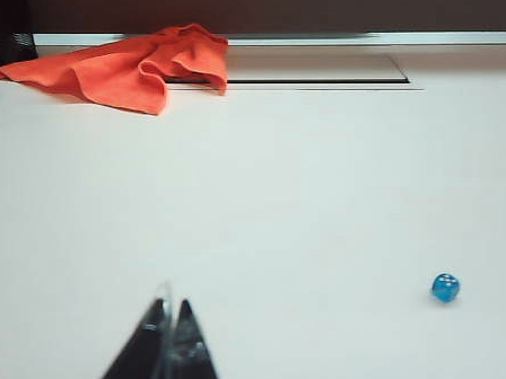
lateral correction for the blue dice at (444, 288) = Right
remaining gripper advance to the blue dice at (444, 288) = 154 millimetres
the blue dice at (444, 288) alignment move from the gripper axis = Right by 140 millimetres, down by 158 millimetres
